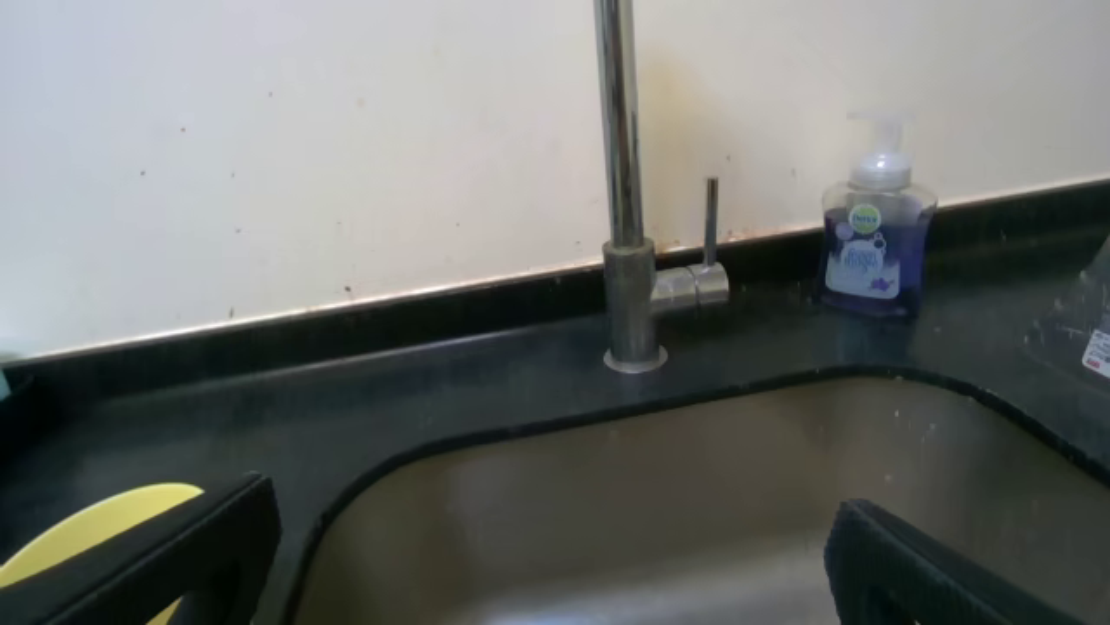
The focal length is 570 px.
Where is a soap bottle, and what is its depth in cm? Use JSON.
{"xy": [880, 209], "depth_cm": 45.4}
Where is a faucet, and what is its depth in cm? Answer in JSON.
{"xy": [649, 294], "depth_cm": 42.3}
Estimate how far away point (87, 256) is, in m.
0.455
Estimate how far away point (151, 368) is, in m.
0.485
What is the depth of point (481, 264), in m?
0.508
